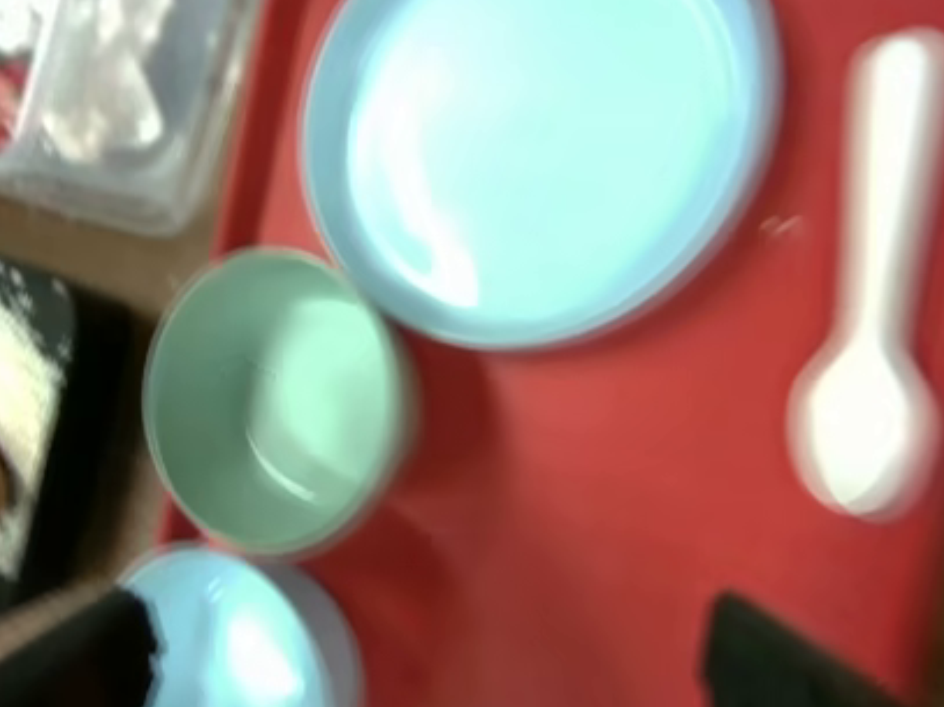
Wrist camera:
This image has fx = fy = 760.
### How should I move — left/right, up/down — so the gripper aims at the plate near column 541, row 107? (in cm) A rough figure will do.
Move 5 cm to the right and 3 cm up.

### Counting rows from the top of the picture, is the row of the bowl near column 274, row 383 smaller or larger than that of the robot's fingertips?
The row number is smaller for the bowl near column 274, row 383.

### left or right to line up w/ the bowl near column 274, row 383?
From what I can see, left.

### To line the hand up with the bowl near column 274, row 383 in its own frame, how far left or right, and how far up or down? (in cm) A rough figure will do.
To center the bowl near column 274, row 383 on the tool axis, the gripper moves 7 cm to the left and 9 cm down.

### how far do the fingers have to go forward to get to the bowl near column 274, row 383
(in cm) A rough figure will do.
Estimated 24 cm.

